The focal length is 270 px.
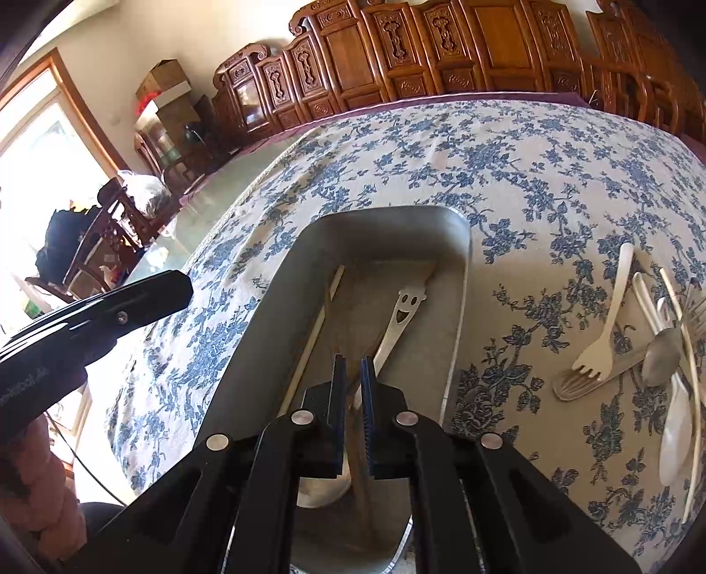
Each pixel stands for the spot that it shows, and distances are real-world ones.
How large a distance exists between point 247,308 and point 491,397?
22.6cm

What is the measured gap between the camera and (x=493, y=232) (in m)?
0.20

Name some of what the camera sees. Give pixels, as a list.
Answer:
- metal tray (459, 282)

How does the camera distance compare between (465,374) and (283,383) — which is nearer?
(465,374)

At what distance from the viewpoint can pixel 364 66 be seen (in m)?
0.91

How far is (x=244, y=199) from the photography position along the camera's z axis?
0.46 m

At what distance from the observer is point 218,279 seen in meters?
0.31

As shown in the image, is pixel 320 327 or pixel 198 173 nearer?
pixel 320 327

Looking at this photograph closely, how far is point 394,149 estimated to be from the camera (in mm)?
362

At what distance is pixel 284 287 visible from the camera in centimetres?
18.6

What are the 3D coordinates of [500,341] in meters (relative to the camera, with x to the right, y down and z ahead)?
(0.093, 0.027, 0.150)

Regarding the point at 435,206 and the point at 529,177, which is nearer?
the point at 435,206

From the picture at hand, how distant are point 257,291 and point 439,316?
0.590 ft

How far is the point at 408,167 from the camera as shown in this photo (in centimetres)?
31.2

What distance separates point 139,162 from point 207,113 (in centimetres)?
61.1

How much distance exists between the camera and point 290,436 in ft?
0.23

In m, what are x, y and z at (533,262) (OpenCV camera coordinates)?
(0.137, -0.027, 0.170)

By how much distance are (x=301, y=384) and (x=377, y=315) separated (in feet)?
0.24
